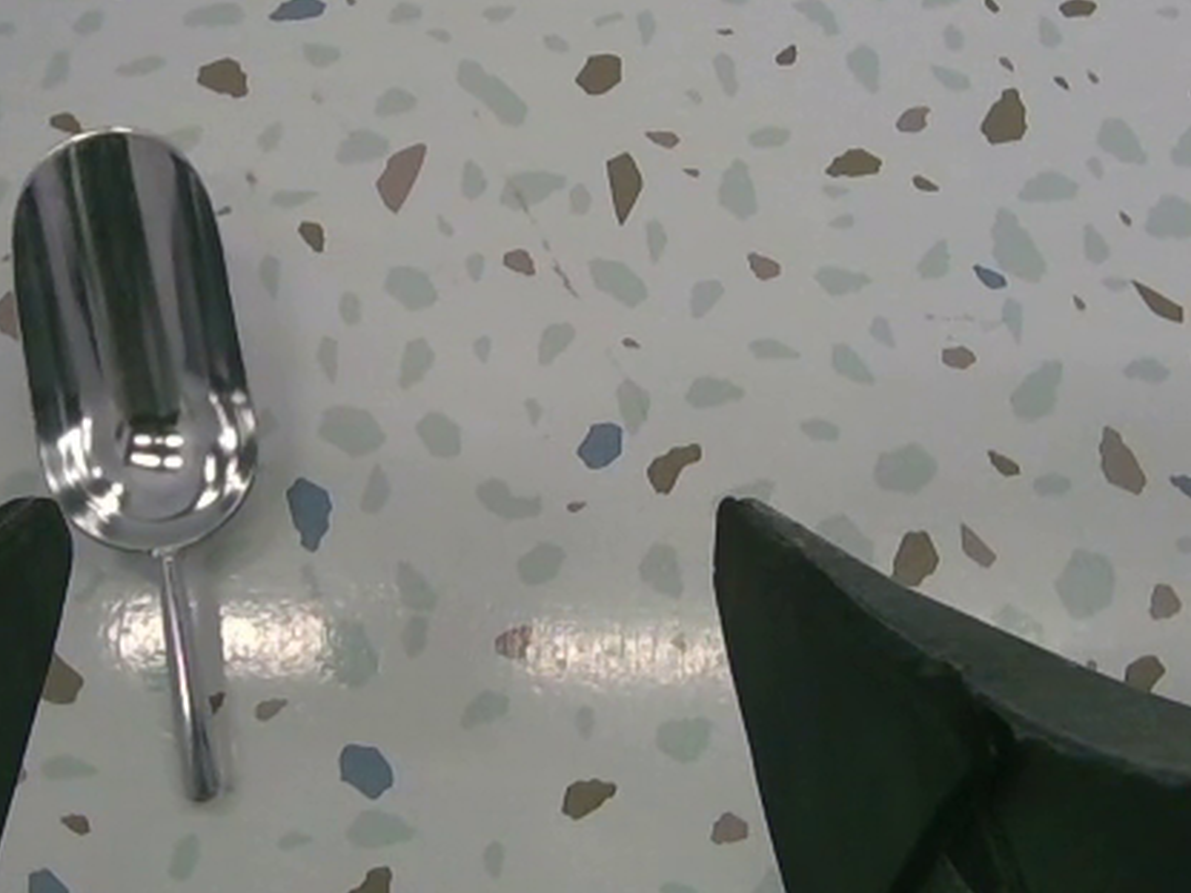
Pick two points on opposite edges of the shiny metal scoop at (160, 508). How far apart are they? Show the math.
Real size ≈ 18.1 cm
Opposite edges: (92, 133), (213, 797)
Size in the image = √((213 - 92)² + (797 - 133)²) = 675 px
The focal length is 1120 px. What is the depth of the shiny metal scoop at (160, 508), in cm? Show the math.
Distance from the camera = focal length × real size / size in the image = 1120 × 18.1 / 675 = 30.0 cm
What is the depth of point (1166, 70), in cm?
39.0
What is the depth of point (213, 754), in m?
0.301
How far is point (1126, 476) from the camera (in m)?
0.332
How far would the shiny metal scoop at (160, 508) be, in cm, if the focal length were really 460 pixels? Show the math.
Distance from the camera = focal length × real size / size in the image = 460 × 18.1 / 675 = 12.3 cm
